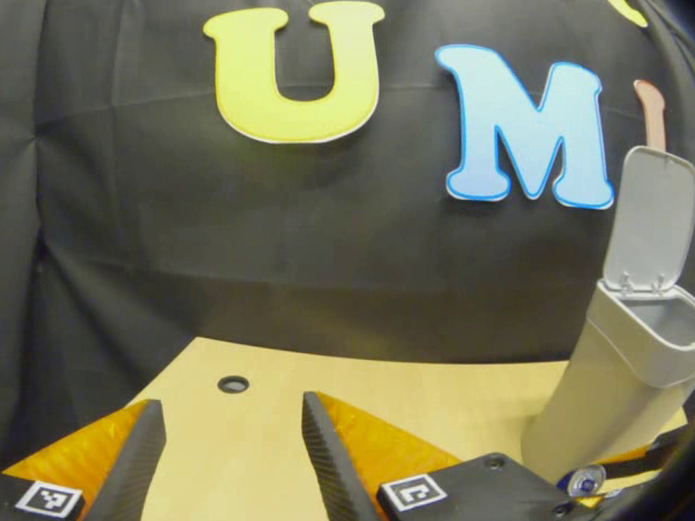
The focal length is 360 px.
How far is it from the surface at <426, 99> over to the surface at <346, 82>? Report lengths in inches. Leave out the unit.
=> 6
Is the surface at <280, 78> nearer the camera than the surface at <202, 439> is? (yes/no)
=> No.
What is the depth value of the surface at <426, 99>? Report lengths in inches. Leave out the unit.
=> 22
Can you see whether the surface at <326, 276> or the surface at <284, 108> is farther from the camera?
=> surface at <326, 276>
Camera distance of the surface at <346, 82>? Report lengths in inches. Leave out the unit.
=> 22
